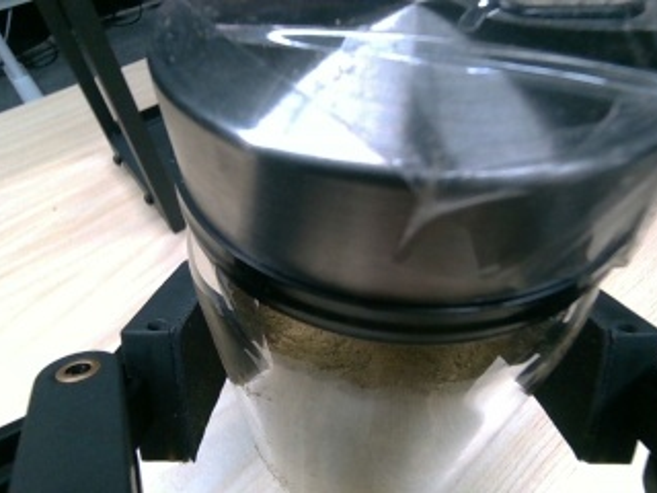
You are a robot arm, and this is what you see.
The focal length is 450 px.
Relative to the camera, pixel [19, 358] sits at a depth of 9 inches.
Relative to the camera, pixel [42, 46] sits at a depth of 73 inches.
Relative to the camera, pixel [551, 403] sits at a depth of 3 inches.
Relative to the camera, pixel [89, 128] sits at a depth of 14 inches.
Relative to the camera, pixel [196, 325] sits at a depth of 3 inches.
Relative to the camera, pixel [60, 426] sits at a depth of 2 inches.
